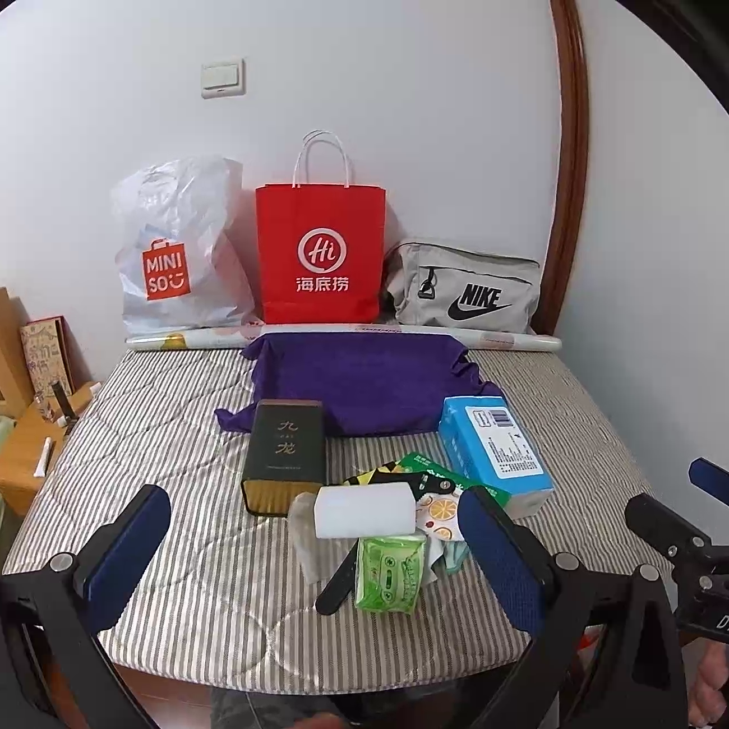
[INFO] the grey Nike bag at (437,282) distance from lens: 61 cm
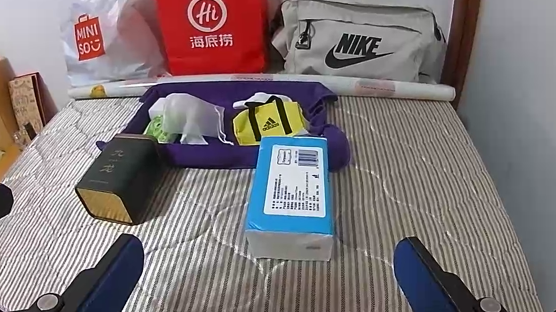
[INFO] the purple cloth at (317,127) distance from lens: 46 cm
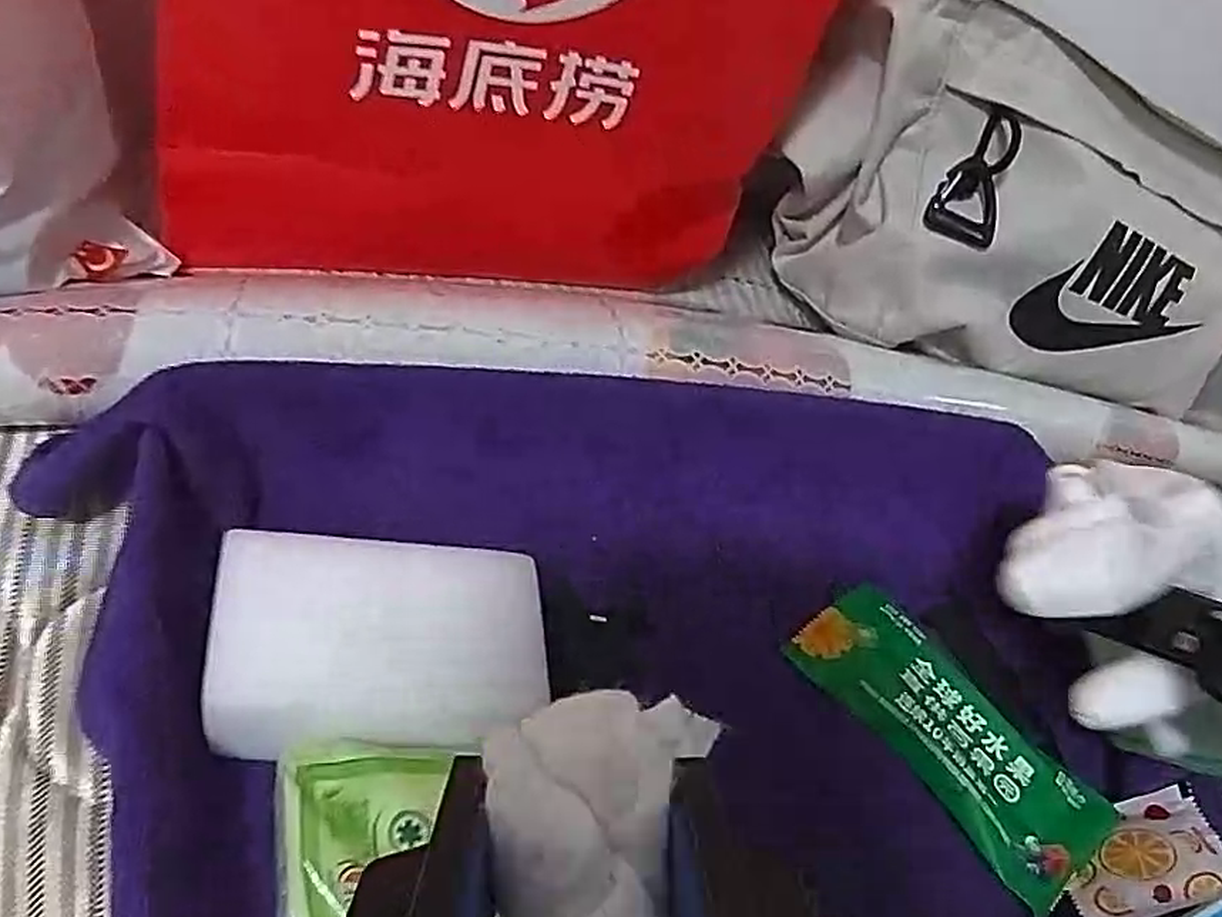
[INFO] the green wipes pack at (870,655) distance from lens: 27 cm
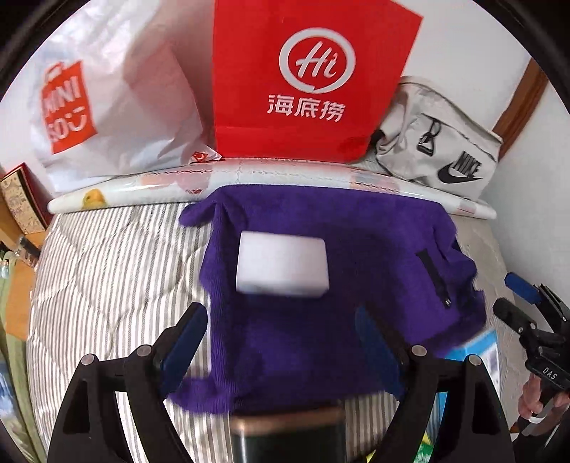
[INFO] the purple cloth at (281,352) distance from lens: 18 cm
